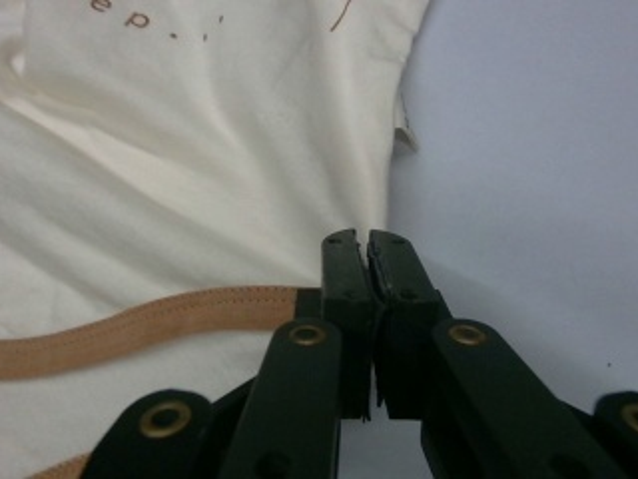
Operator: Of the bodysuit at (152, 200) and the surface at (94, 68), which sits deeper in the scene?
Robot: the surface at (94, 68)
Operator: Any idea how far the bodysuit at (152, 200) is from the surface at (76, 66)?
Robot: 7.4 centimetres
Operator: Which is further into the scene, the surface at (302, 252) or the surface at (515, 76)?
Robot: the surface at (515, 76)
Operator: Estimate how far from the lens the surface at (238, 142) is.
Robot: 15.2 centimetres
